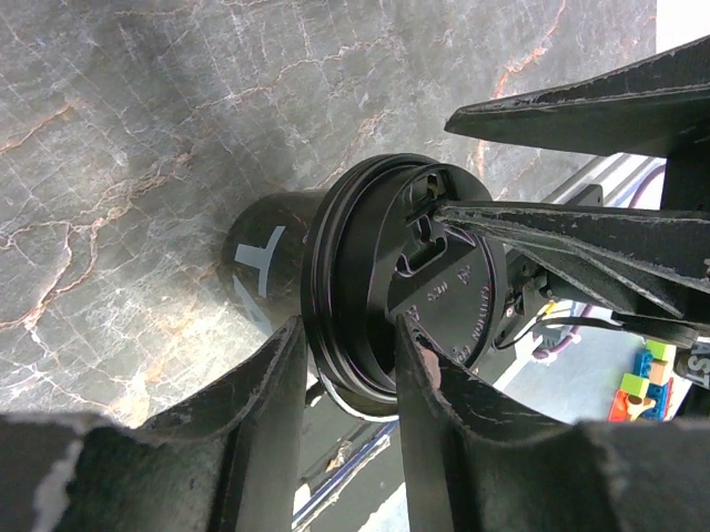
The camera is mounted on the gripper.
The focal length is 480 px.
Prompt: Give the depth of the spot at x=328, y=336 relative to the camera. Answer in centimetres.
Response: 13.8

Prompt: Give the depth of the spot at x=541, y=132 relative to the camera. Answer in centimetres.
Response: 14.6

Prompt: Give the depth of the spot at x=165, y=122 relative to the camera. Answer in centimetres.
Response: 19.4

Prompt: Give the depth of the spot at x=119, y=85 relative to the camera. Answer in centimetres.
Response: 18.0

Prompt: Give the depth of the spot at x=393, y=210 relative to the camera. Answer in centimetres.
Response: 14.0

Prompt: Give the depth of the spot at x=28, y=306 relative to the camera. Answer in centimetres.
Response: 17.4

